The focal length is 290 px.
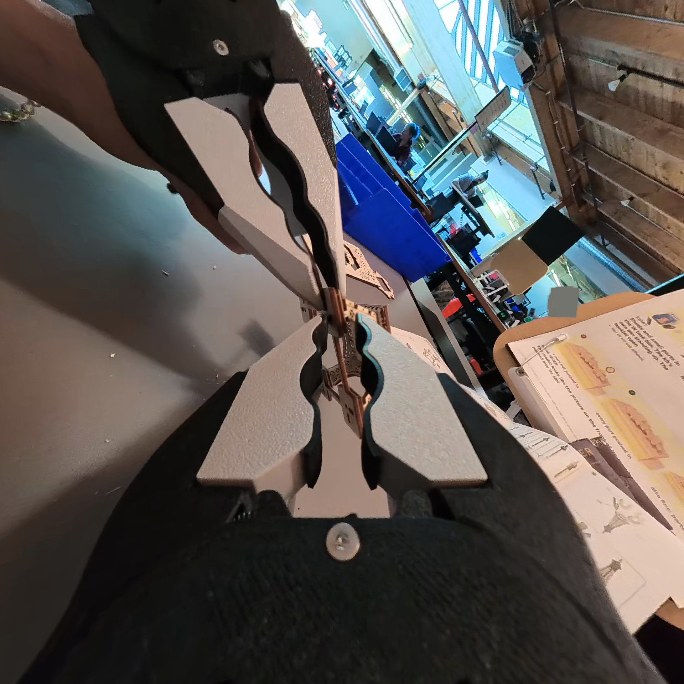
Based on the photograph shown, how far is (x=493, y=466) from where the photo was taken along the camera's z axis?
0.216 ft

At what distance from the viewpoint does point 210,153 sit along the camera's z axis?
11.8 cm

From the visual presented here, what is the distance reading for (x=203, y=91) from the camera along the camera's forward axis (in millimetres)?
126

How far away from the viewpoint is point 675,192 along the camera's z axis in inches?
167.51

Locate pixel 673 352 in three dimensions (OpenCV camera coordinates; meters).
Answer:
(0.410, 0.013, 0.354)

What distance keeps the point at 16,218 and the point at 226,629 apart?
20.2 centimetres

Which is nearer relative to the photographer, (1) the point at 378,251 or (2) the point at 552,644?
(2) the point at 552,644

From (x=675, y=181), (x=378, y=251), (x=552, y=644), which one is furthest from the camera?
(x=675, y=181)

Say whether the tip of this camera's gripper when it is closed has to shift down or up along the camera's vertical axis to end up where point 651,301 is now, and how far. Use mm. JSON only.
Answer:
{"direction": "up", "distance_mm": 41}

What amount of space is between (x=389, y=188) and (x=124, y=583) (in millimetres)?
801

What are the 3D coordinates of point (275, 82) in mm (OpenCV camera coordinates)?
(-31, -119, 132)

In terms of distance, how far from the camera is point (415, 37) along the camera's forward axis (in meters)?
4.999

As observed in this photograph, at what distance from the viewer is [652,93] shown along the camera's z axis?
3.568 m

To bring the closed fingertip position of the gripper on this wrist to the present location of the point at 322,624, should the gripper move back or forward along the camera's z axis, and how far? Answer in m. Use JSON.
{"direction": "back", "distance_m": 0.112}

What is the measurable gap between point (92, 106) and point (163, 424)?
0.493 ft

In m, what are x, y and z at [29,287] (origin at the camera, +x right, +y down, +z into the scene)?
(-0.140, -0.024, 0.129)

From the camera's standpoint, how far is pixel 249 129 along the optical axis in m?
0.152

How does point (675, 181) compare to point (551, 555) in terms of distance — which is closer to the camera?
point (551, 555)

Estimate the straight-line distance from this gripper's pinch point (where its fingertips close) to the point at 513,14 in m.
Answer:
6.151

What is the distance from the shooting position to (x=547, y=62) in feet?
13.827

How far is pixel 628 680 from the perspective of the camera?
0.039m

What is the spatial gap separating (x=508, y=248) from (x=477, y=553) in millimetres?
2245

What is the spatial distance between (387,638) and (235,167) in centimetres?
15.1

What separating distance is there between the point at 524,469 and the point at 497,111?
12.798 ft

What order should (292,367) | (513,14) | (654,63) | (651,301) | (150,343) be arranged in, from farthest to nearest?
1. (513,14)
2. (654,63)
3. (651,301)
4. (150,343)
5. (292,367)

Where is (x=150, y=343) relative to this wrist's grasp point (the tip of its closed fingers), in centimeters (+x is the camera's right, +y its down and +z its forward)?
(-10.3, 1.5, 0.2)

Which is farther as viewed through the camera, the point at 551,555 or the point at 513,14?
the point at 513,14
